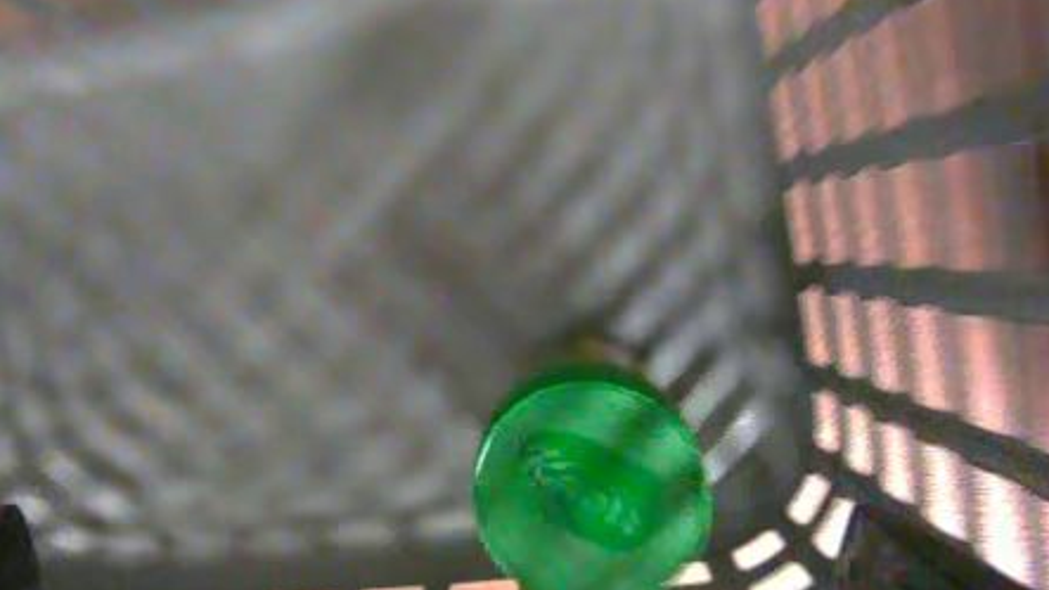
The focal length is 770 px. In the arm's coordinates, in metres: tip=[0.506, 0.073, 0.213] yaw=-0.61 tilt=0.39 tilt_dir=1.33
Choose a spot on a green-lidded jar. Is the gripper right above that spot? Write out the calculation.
Green-lidded jar: pixel (590, 494)
Where the gripper would land: (527, 323)
Error right in the image ≈ 0.022 m
Error up in the image ≈ -0.035 m
Image right, in the arm's axes = (cos(yaw), sin(yaw)) = (cos(-0.61), sin(-0.61)) = (0.820, -0.573)
Image up, in the arm's axes = (-sin(yaw), cos(yaw)) = (0.573, 0.820)
Move = error right × image right + error up × image up = 0.022 × (0.820, -0.573) + (-0.035) × (0.573, 0.820) = (-0.002, -0.041) m
Target = tip + move = (0.506, 0.073) + (-0.002, -0.041) = (0.504, 0.032) m
Length of the move = √((-0.002)² + (-0.041)²) = 0.041 m
Lined up (within 0.02 m)? 0.041 ≥ 0.02, so no
